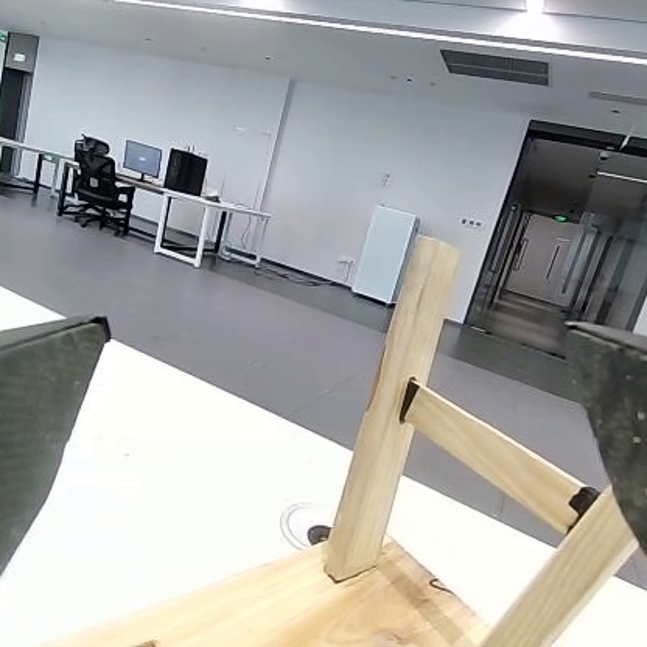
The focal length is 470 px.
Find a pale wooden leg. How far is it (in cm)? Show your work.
Location: (352, 549)
Endpoints: (344, 579), (441, 243)
Span in the image = sqrt((441 - 344)^2 + (579 - 243)^2) = 350 px
Physical span ≈ 21.3 cm
Depth = focal length * physical span / span in the image = 470 * 21.3 / 350 = 28.6 cm
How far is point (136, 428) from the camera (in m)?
0.418
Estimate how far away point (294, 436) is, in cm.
48.4
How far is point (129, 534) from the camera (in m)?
0.293
